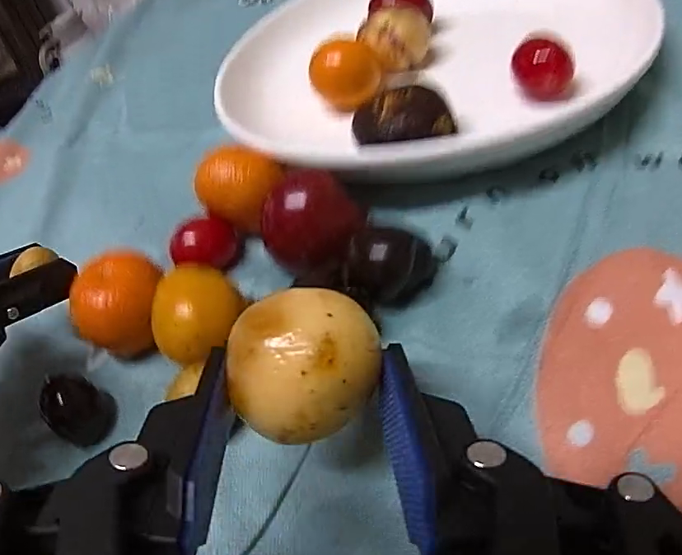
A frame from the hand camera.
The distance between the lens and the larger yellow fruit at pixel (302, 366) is 11 cm.
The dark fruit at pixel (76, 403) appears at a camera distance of 18 cm.
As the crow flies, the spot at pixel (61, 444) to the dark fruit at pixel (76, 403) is 3 cm.
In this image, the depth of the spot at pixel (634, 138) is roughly 19 cm.
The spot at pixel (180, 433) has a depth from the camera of 8 cm.
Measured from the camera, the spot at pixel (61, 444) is 19 cm away.
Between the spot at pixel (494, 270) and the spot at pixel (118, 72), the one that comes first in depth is the spot at pixel (494, 270).
